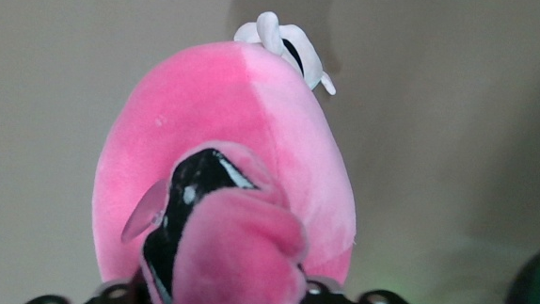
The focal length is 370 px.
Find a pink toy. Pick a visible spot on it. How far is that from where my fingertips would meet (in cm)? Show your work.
Where the fingertips would meet: pixel (223, 256), depth ≈ 16.4 cm
Pink toy: pixel (221, 171), depth ≈ 11.9 cm
Ahead = object depth - fingertip depth = 11.9 - 16.4 = -4.5 cm
Right of the fingertips ≈ 0.2 cm
Down from the fingertips ≈ -4.4 cm
Straight-line distance = √(ahead² + right² + down²) = √((-4.5)² + 0.2² + (-4.4)²) = 6.3 cm
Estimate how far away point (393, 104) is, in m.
0.511
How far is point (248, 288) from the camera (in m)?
0.097
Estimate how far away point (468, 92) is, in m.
0.506
